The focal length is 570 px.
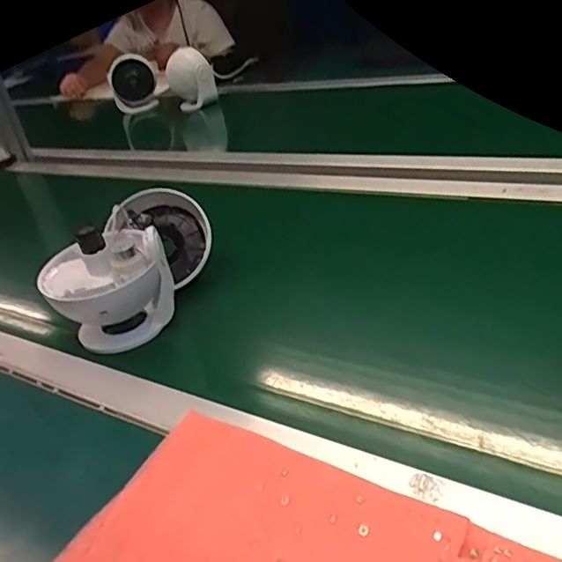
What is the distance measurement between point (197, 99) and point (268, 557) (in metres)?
1.101

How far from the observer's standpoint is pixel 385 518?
1.085ft

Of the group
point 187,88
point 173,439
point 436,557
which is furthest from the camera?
point 187,88

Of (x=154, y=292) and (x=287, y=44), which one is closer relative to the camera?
(x=154, y=292)

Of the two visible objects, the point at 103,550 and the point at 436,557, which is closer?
the point at 436,557

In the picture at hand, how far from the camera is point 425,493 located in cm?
35.2

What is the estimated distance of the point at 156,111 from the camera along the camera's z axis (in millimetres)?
1437

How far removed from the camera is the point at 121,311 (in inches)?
20.82

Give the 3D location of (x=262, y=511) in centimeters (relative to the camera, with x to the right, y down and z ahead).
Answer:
(-1.1, 14.1, 34.9)

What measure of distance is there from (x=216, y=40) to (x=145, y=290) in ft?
4.872

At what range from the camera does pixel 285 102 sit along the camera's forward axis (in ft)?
4.808

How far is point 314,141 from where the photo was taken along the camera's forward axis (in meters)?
1.582

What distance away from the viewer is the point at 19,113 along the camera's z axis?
109.9 cm

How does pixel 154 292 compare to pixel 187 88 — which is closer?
pixel 154 292

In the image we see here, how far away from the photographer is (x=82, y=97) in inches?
60.28

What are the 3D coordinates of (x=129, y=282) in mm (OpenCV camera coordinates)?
(-137, 1, 516)

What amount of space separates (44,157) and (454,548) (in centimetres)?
108.9

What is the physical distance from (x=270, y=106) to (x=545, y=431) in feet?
3.979

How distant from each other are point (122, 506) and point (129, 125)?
1.168 m

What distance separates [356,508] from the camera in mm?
339

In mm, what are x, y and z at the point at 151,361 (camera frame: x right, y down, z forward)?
(-128, 79, 563)

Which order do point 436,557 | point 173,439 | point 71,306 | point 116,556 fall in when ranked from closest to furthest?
point 436,557 < point 116,556 < point 173,439 < point 71,306

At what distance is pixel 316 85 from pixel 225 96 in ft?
0.929
